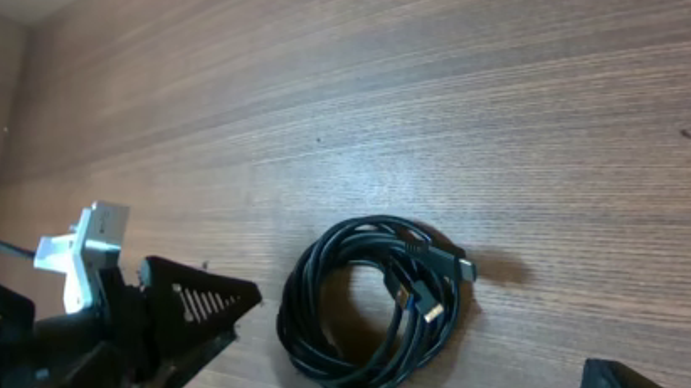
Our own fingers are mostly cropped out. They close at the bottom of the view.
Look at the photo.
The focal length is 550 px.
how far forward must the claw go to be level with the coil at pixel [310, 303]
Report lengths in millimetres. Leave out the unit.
247

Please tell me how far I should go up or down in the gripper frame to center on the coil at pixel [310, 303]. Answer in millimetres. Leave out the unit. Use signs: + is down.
167

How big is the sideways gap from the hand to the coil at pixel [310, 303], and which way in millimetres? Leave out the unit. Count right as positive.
-33

